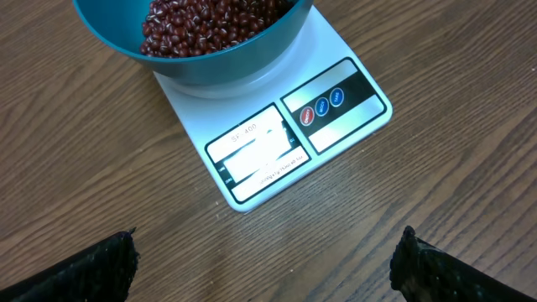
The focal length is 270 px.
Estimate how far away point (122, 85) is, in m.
0.266
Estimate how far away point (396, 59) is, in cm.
24.2
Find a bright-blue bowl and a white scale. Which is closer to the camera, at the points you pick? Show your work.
Bright-blue bowl: pixel (112, 18), depth ≈ 19.2 cm
White scale: pixel (271, 122), depth ≈ 21.9 cm
Comparison: 19.2 < 21.9
Closer to the camera: bright-blue bowl
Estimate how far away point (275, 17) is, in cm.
21.4
